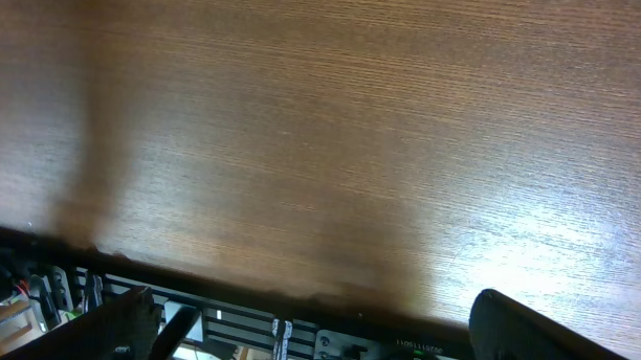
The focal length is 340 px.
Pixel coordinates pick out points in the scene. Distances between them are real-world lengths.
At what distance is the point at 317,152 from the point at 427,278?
0.527 feet

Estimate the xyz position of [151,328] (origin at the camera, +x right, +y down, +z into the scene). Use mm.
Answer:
(-47, 41, 92)

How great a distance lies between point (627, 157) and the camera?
257mm

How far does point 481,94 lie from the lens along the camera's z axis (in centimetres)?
26.1

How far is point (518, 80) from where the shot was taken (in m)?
0.253

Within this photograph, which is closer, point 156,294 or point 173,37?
point 173,37

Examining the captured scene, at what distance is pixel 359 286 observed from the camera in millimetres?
344

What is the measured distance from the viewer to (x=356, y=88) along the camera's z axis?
0.908 ft

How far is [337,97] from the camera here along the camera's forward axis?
0.282 meters

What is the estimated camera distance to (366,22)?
0.258 meters

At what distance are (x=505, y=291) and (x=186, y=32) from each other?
36.7 centimetres

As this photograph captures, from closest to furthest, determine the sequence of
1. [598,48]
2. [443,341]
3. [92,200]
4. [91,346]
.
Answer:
[91,346]
[598,48]
[443,341]
[92,200]

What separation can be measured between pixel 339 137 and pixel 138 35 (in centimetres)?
20.0

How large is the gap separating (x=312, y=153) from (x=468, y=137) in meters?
0.129

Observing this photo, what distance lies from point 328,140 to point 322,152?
0.040ft

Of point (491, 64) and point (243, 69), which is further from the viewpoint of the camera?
point (243, 69)

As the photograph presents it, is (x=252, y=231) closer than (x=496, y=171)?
No

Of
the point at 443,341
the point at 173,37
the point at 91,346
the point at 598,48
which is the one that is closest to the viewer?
the point at 91,346

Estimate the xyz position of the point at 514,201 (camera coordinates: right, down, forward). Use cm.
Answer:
(16.2, 1.8, 28.4)

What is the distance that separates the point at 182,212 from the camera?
1.163ft

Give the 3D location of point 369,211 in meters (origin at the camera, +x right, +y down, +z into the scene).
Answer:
(0.045, 0.029, 0.313)

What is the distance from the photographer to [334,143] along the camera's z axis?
0.973 ft

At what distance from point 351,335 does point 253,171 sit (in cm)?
18.8
